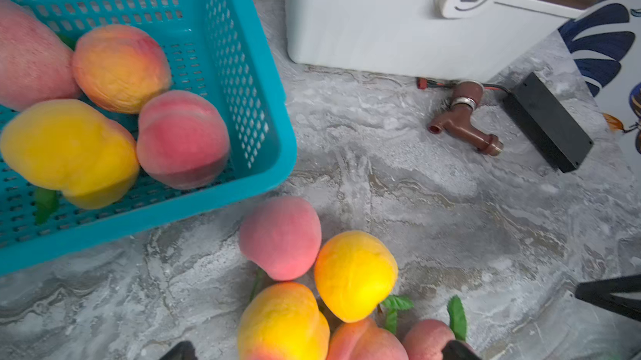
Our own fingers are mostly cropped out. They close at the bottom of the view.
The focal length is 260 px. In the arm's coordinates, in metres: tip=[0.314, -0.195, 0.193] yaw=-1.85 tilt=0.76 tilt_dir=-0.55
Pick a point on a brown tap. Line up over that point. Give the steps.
Brown tap: at (453, 121)
Where the gripper would land: (285, 318)
Gap right in the image ≈ 0.223 m
Gap up in the image ≈ 0.220 m
Image right, in the arm's axes = (cos(yaw), sin(yaw)) = (cos(-1.85), sin(-1.85)) = (-0.276, -0.961)
Image up, in the arm's axes = (-sin(yaw), cos(yaw)) = (0.961, -0.276)
Move = gap right * image right + gap up * image up = 0.223 * (-0.276, -0.961) + 0.220 * (0.961, -0.276) = (0.150, -0.275) m
Target = tip + move = (0.314, -0.195) + (0.150, -0.275) = (0.464, -0.470) m
Length of the move = sqrt(0.150^2 + (-0.275)^2) = 0.313 m
Lined up to begin with (within 0.02 m)? 0.313 >= 0.02, so no
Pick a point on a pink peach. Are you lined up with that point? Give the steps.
Pink peach: at (184, 137)
Where the gripper would land: (285, 318)
Gap right in the image ≈ -0.084 m
Gap up in the image ≈ 0.130 m
Image right, in the arm's axes = (cos(yaw), sin(yaw)) = (cos(-1.85), sin(-1.85)) = (-0.276, -0.961)
Image up, in the arm's axes = (-sin(yaw), cos(yaw)) = (0.961, -0.276)
Move = gap right * image right + gap up * image up = -0.084 * (-0.276, -0.961) + 0.130 * (0.961, -0.276) = (0.148, 0.045) m
Target = tip + move = (0.314, -0.195) + (0.148, 0.045) = (0.462, -0.150) m
Length of the move = sqrt(0.148^2 + 0.045^2) = 0.155 m
Lined up (within 0.02 m)? 0.155 >= 0.02, so no
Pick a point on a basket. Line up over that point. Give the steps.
Basket: at (205, 27)
Where the gripper would land: (285, 318)
Gap right in the image ≈ -0.094 m
Gap up in the image ≈ 0.286 m
Image right, in the arm's axes = (cos(yaw), sin(yaw)) = (cos(-1.85), sin(-1.85)) = (-0.276, -0.961)
Image up, in the arm's axes = (-sin(yaw), cos(yaw)) = (0.961, -0.276)
Move = gap right * image right + gap up * image up = -0.094 * (-0.276, -0.961) + 0.286 * (0.961, -0.276) = (0.301, 0.011) m
Target = tip + move = (0.314, -0.195) + (0.301, 0.011) = (0.615, -0.184) m
Length of the move = sqrt(0.301^2 + 0.011^2) = 0.301 m
Lined up to begin with (within 0.02 m)? 0.301 >= 0.02, so no
